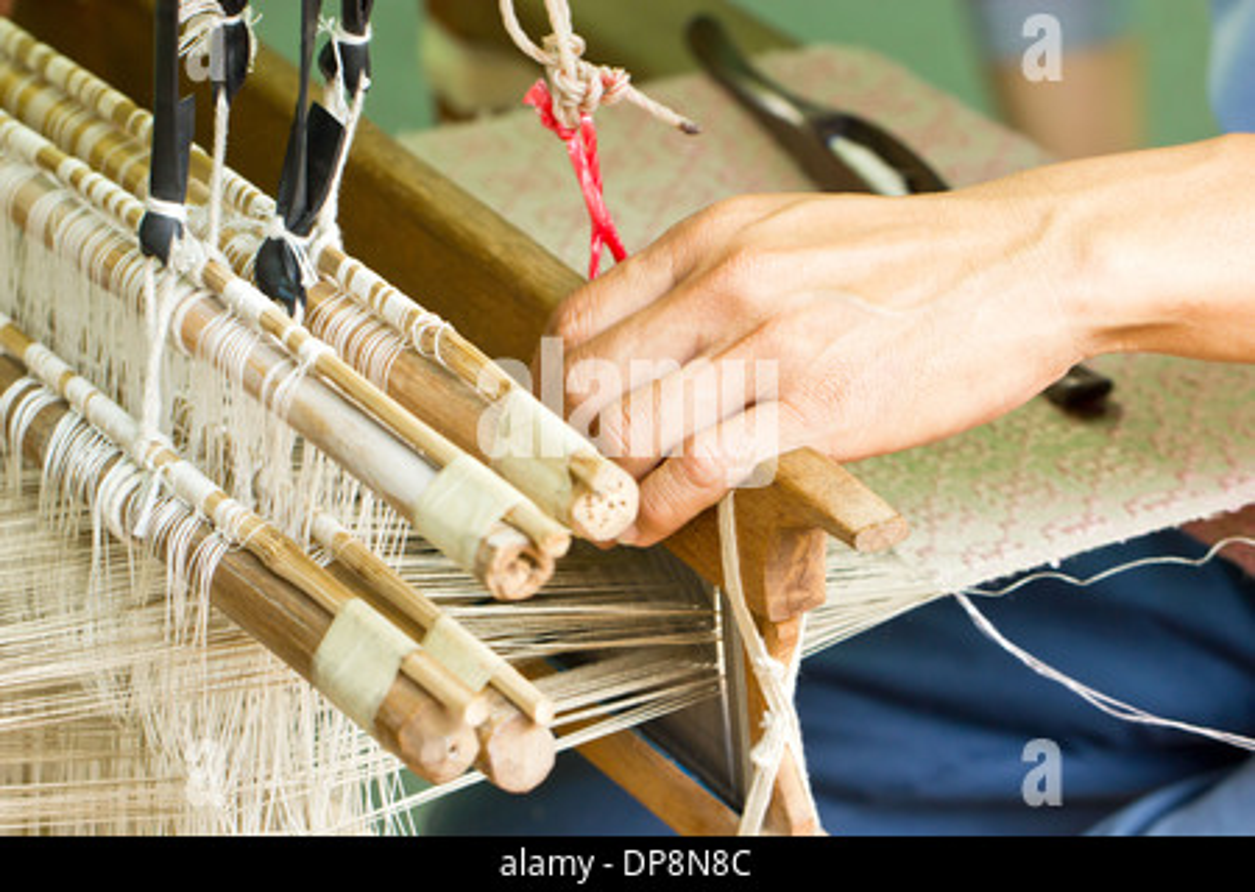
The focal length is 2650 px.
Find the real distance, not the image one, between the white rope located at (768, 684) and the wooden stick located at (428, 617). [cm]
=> 11.5 centimetres
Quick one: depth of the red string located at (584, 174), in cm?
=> 81.8 centimetres
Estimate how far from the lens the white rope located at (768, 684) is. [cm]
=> 77.4 centimetres
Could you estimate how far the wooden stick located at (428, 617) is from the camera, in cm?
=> 71.3 centimetres
